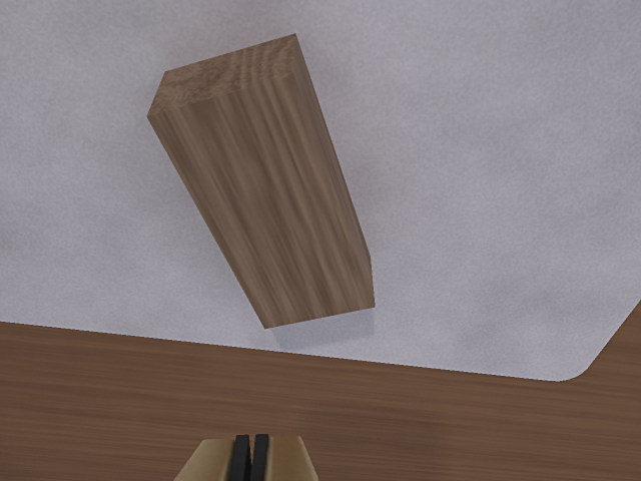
Input: The point at (x=609, y=46) — how far ahead of the fingertips along the approach axis?
Output: 0.049 m.
Input: Along the gripper's pointing direction, how far is the fingertip plane from the block at (x=266, y=180)?
Output: 0.041 m.
Input: Which way is the point at (x=385, y=218), left or right of the gripper jaws?
Output: Right.
Input: how far ahead of the gripper tips is the point at (x=385, y=218) along its axis
Output: 0.067 m.
